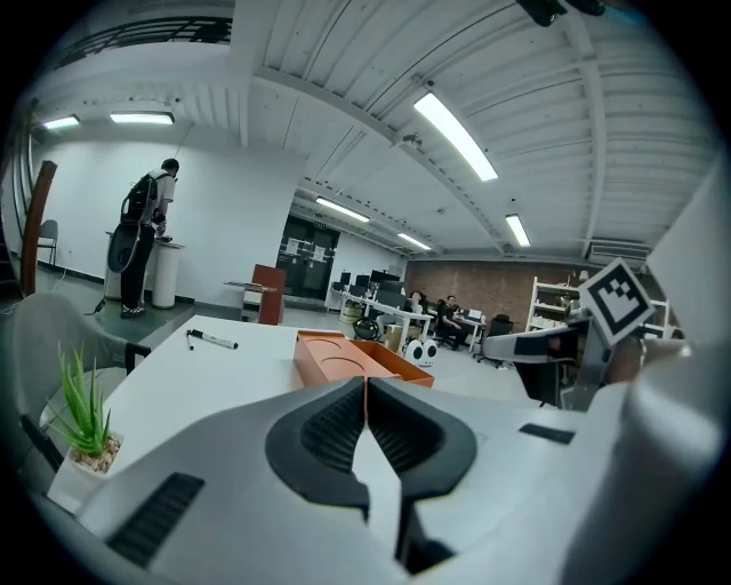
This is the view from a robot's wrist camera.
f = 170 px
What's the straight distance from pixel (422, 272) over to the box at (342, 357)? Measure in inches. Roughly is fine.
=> roughly 230 inches
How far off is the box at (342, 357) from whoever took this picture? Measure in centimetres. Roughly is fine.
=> Somewhere near 34 centimetres.
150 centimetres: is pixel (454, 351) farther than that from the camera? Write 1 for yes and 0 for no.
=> 1
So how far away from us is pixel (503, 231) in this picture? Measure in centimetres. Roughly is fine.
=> Roughly 326 centimetres from the viewpoint.
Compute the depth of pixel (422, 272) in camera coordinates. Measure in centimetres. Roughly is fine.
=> Roughly 577 centimetres.
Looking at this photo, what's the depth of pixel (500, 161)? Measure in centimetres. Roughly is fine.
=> The camera is 155 centimetres from pixel (500, 161).
